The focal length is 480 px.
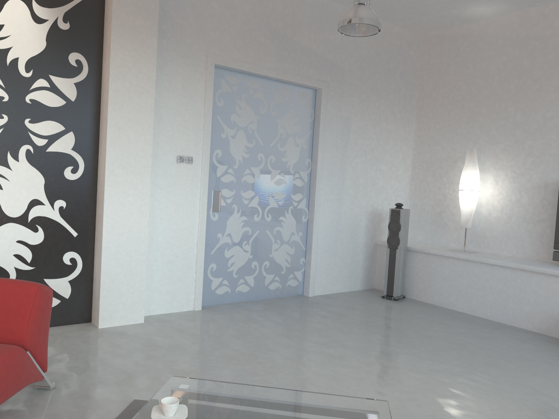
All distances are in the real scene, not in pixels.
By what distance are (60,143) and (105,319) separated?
1527mm

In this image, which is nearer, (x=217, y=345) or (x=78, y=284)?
(x=217, y=345)

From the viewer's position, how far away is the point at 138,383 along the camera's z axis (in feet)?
10.0

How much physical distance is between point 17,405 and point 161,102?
2.79m

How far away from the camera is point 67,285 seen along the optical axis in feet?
13.5

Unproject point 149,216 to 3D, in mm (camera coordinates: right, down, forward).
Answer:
(-1212, 69, 4524)

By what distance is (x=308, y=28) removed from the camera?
5491mm

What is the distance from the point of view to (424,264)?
19.3 ft

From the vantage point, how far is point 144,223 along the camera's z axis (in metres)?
4.29

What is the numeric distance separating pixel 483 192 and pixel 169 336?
412 cm

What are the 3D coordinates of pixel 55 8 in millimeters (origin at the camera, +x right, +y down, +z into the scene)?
(-1807, -1622, 3904)

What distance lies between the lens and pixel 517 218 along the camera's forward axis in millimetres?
5603

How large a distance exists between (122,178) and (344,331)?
2417 millimetres

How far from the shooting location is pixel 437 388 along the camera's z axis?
3.28m

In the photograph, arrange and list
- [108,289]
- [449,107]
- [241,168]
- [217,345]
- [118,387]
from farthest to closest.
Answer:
[449,107]
[241,168]
[108,289]
[217,345]
[118,387]

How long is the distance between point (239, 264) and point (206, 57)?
218cm

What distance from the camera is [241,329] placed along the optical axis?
14.2 ft

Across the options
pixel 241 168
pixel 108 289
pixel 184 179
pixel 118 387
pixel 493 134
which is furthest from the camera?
pixel 493 134

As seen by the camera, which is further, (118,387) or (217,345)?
(217,345)

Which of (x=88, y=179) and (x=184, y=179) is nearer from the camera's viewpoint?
(x=88, y=179)

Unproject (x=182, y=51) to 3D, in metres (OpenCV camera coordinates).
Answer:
(-0.92, -1.50, 4.60)

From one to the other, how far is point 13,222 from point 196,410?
256cm

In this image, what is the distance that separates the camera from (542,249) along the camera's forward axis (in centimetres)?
538
